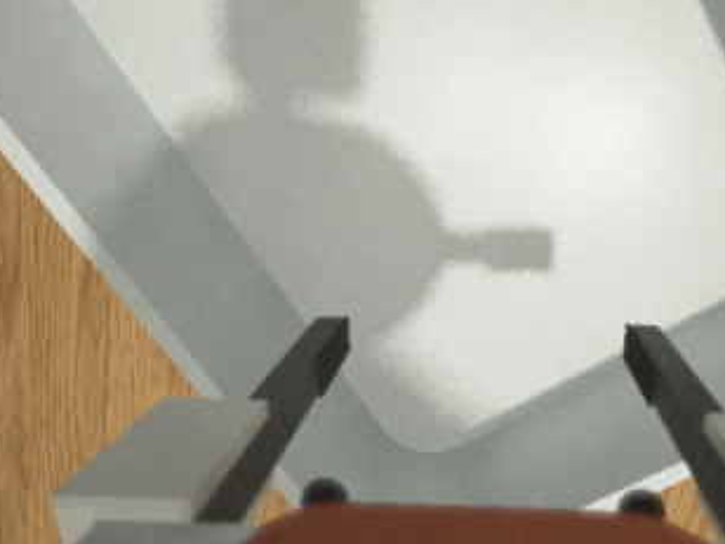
What depth would a depth sensor at the camera report for the point at <436, 450>? (Unit: millimetres) No need to be exact. Don't use digits.
Two hundred thirty-five millimetres
How far off is the bin at <446, 128> from whoever took this picture? (Unit: millimetres) No need to be exact. Don't use digits.
One hundred ninety-six millimetres
Estimate depth: the point at <107, 319>. (Unit: millimetres) No need to be exact. Don't use digits.
Two hundred fifty-one millimetres
Work out how far the point at <118, 217> is from the camera's viewpoint. (Unit: millimetres) No need to be exact. Don't use digits.
One hundred seventy-three millimetres
How far from the camera would you say the point at <634, 118> is? (Unit: millimetres) No need to be exact. Don't use digits.
One hundred eighty-one millimetres
How far from the point at <634, 118> is the bin at <446, 128>? (Unit: millimetres) No need to be exact. Don't use digits.
Sixty-six millimetres
